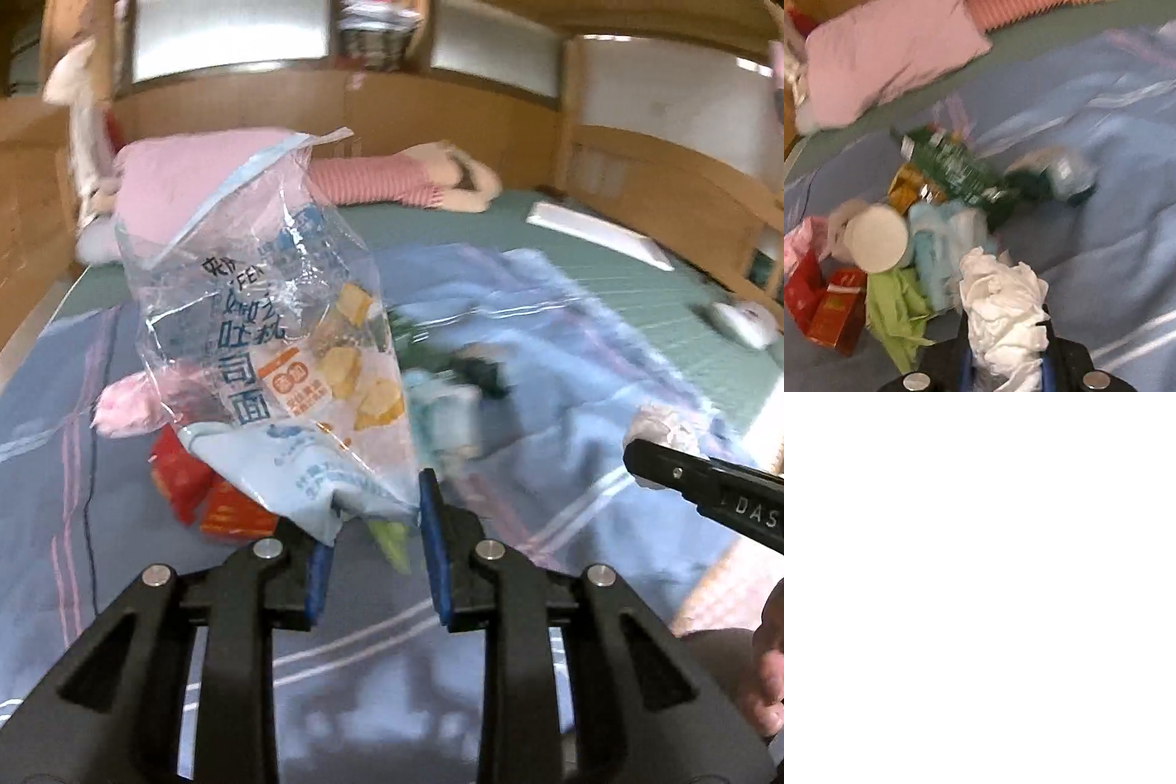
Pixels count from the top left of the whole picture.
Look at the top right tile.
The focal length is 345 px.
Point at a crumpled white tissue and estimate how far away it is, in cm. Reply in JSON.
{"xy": [1004, 314], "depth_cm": 10.6}
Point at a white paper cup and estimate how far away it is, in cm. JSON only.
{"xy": [876, 238], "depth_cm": 25.6}
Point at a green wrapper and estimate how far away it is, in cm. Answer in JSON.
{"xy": [952, 169], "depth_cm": 30.8}
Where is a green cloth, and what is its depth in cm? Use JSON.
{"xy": [896, 308], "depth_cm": 24.9}
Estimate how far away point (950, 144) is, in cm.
32.7
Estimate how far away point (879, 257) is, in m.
0.256
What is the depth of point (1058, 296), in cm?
25.6
